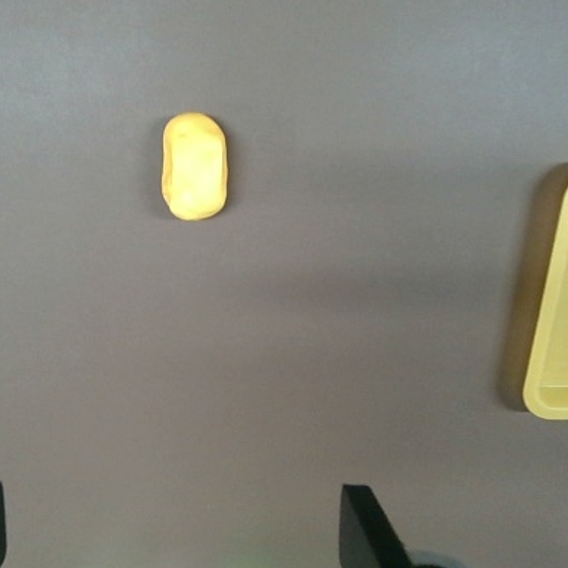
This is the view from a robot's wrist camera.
> distance from camera to the small oblong yellow-orange potato?
1: 6.5 cm
2: 24.4 cm
3: 47.3 cm
4: 12.6 cm
3: 47.3 cm
